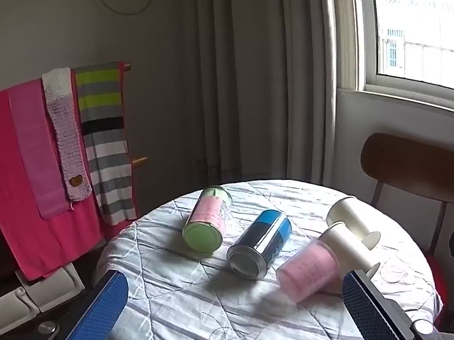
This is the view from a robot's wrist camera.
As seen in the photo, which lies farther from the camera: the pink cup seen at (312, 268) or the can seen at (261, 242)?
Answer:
The can.
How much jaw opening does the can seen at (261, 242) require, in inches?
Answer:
About 2 in.
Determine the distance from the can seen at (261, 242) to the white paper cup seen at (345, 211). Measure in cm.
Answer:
About 16 cm.
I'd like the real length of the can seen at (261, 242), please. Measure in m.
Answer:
About 0.12 m.
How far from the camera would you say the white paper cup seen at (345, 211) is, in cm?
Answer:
About 40 cm.
